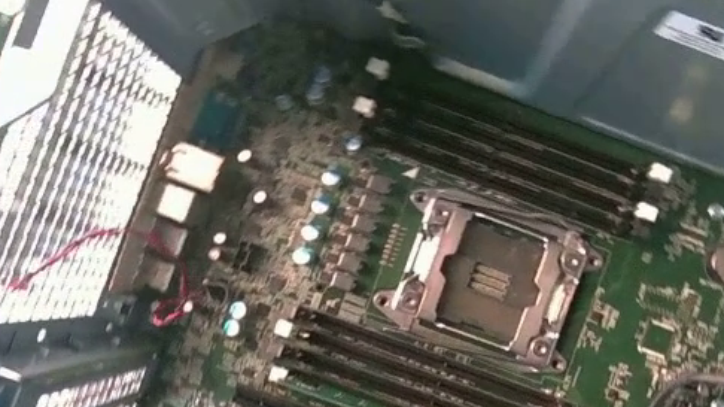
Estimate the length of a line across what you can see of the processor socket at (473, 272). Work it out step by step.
Real span ≈ 8.4 cm
Edge pixels: (412, 251), (568, 306)
Apparent span = √((568 - 412)² + (306 - 251)²) = 165 px
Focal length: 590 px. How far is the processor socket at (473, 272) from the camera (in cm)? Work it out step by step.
Distance = focal length · real span / apparent span = 590 · 8.4 / 165 = 30.0 cm
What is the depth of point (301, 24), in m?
0.302
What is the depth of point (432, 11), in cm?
25.0
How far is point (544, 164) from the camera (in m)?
0.301
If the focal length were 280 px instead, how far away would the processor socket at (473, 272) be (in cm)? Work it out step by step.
Distance = focal length · real span / apparent span = 280 · 8.4 / 165 = 14.3 cm
